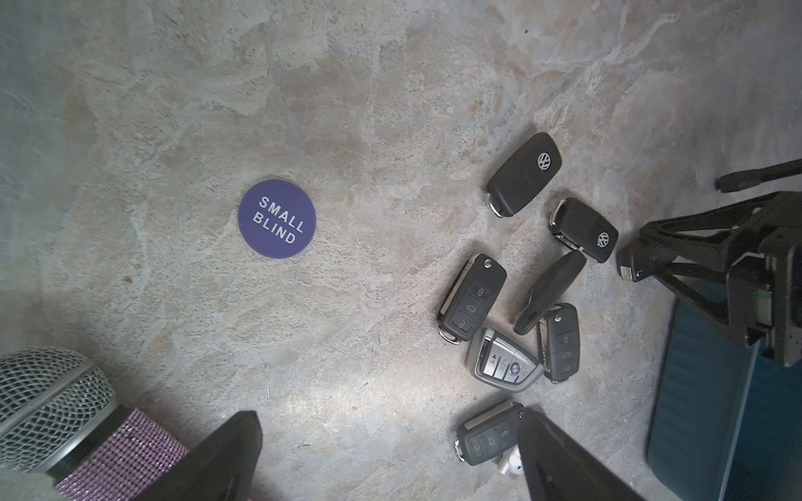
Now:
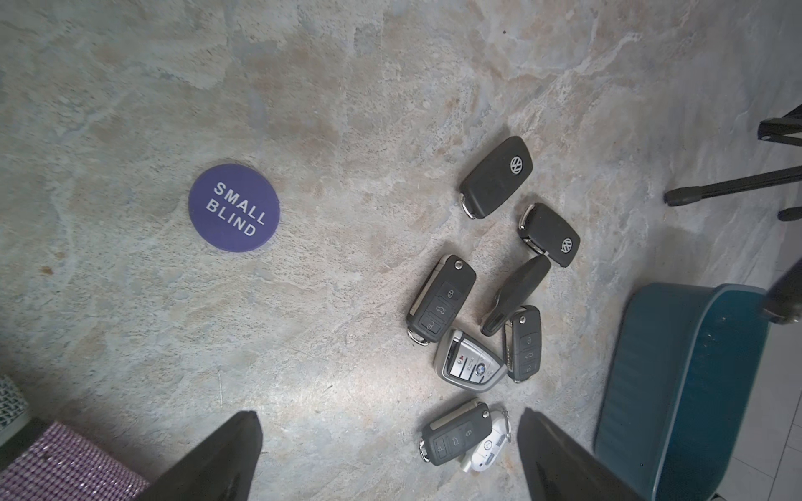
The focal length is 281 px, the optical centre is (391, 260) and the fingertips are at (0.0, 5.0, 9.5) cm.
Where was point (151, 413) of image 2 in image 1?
[209, 405]
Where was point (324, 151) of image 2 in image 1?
[354, 162]
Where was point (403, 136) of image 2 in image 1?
[428, 142]
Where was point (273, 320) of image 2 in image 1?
[312, 320]
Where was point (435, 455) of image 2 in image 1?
[470, 455]
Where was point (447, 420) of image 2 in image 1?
[481, 420]
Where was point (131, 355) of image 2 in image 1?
[193, 352]
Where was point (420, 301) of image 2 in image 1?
[450, 301]
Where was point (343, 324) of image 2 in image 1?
[376, 324]
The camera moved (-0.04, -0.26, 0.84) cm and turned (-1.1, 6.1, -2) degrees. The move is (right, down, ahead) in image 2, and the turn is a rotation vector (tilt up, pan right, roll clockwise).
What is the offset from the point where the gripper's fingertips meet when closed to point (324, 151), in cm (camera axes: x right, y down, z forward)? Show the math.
Same point in image 1: (354, 162)
Lens distortion: small
Corrected for the turn = (354, 162) rotated by (1.1, -6.1, 2) degrees = (326, 152)
Disparity in x = 326 - 324 = 2 px, too small to triangulate
Estimated depth ≈ 17.7 cm
Right of the camera ≈ -4.2 cm
Down from the camera ≈ -6.5 cm
Offset = (right, down, depth) - fingertips = (-4.2, -6.5, 17.7) - (0.0, 5.0, 9.5) = (-4.2, -11.5, 8.2) cm
Would closing now pinch that exact spot? no
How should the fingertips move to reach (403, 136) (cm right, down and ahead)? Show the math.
Same point in image 1: (428, 142)
Lens distortion: small
Corrected for the turn = (428, 142) rotated by (1.1, -6.1, 2) degrees = (402, 138)
Disparity in y = 138 - 136 = 2 px, too small to triangulate
Estimated depth ≈ 19.5 cm
Right of the camera ≈ 0.8 cm
Down from the camera ≈ -8.1 cm
Offset = (right, down, depth) - fingertips = (0.8, -8.1, 19.5) - (0.0, 5.0, 9.5) = (0.8, -13.1, 10.0) cm
Would closing now pinch that exact spot? no
